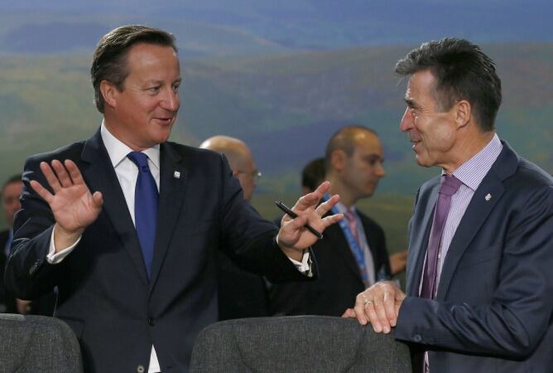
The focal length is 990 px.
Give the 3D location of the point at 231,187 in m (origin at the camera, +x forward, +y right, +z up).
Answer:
(2.94, -0.13, 0.00)

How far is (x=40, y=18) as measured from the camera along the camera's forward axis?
6598 millimetres

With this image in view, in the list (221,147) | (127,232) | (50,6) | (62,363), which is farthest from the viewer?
(50,6)

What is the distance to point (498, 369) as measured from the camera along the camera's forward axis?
8.21 ft

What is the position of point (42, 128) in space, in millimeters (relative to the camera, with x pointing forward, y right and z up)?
(6516, -1541, 379)

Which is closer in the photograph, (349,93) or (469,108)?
(469,108)

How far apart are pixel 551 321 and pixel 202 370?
90 centimetres

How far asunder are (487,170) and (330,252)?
1.97 m

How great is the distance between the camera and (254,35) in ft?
21.9

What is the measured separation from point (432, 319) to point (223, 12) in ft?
14.8

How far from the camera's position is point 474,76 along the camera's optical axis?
8.98 feet

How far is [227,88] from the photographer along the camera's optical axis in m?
6.68

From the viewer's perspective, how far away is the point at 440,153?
274 centimetres

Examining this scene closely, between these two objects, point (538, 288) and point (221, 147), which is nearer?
point (538, 288)

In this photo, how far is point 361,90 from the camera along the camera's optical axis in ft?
21.8

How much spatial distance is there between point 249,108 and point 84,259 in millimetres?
4021

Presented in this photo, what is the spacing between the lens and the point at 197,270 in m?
2.75

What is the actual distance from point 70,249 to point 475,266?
40.7 inches

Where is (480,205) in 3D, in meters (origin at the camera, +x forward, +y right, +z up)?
(2.59, 0.53, -0.05)

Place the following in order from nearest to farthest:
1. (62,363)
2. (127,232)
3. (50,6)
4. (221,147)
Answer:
(62,363) → (127,232) → (221,147) → (50,6)

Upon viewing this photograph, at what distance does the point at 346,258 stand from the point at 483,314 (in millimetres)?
2164

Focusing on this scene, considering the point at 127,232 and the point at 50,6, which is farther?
the point at 50,6

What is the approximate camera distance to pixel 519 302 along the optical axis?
2410 millimetres
